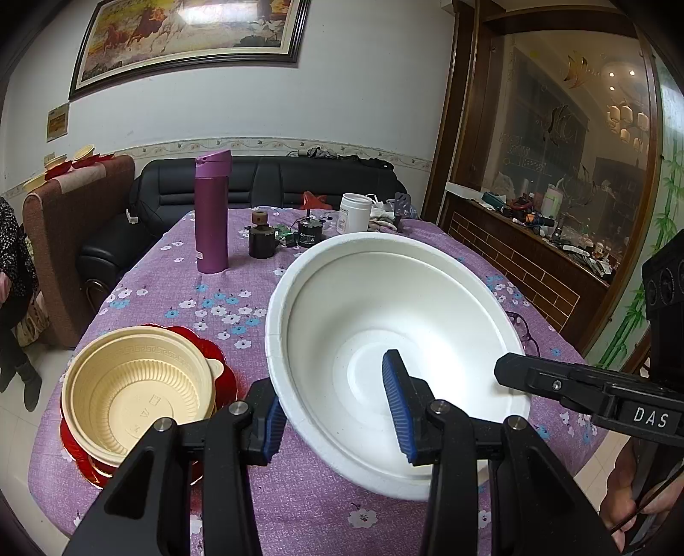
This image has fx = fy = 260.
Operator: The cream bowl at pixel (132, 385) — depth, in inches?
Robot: About 7.4 in
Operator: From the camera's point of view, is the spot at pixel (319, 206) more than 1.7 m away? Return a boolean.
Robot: False
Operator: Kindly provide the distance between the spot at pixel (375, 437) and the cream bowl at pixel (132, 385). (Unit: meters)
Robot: About 0.236 m
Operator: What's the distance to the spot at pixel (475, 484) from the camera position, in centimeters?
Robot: About 4.4 cm
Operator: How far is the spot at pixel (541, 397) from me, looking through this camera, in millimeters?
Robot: About 280 mm
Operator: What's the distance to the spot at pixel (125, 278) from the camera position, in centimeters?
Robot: About 37.1 cm
